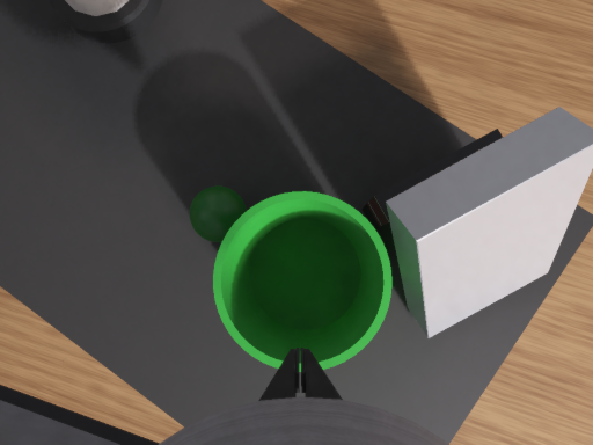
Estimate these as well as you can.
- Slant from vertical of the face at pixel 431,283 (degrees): 33 degrees
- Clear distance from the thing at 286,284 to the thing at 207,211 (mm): 10 millimeters
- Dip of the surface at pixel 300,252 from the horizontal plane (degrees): 0 degrees
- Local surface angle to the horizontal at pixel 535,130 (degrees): 33 degrees
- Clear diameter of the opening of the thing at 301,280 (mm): 86 millimeters
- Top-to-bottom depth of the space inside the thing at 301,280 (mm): 92 millimeters
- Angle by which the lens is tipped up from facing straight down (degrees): 5 degrees
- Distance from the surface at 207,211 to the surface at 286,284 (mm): 80 millimeters
